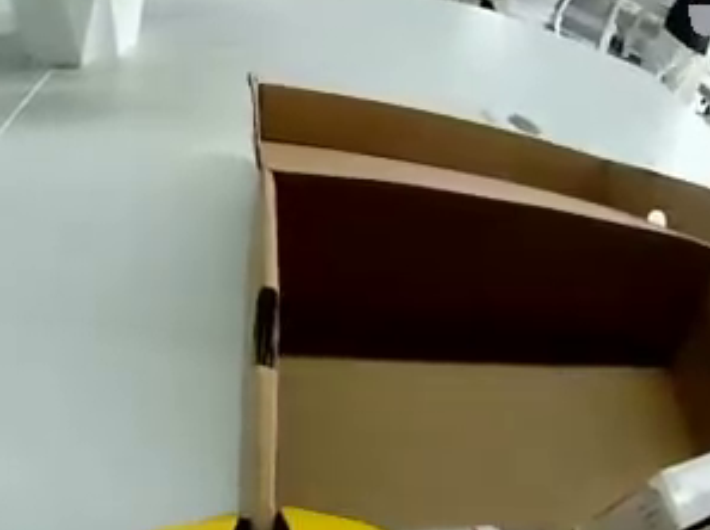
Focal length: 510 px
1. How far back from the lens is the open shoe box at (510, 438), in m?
Around 0.235 metres
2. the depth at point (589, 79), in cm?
Around 78.3 centimetres
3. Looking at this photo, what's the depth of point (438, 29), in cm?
Around 74.1 centimetres
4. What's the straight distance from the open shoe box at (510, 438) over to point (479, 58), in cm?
Around 59.1 centimetres
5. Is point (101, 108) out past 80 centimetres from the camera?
No
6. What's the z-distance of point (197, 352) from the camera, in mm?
Around 233 millimetres
